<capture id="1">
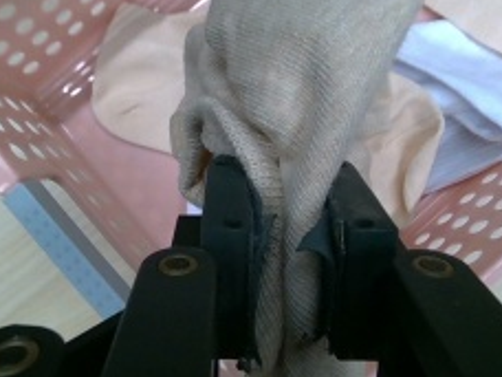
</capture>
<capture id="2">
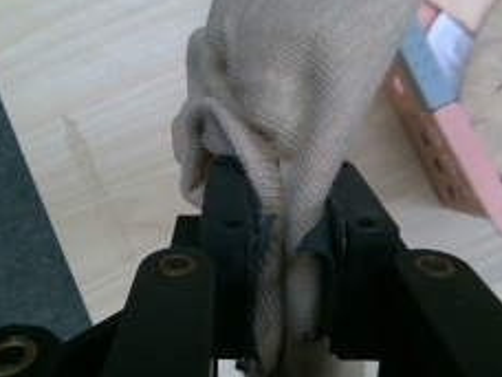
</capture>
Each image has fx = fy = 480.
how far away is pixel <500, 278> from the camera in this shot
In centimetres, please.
27.3
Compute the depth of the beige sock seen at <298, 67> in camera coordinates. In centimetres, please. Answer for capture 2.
9.0
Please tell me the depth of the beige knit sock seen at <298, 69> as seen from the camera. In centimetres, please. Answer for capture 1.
8.9
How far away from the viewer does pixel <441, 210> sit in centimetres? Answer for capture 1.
25.1
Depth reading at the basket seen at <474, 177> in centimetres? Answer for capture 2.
18.6
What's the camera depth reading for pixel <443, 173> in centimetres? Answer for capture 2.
24.5
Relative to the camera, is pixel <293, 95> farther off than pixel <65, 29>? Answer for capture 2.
Nope
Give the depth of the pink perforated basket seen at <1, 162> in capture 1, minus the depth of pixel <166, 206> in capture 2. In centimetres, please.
-9.5
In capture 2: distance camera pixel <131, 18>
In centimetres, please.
26.8
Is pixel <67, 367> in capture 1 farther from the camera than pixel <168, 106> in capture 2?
Nope
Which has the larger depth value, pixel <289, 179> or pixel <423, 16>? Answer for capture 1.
pixel <423, 16>
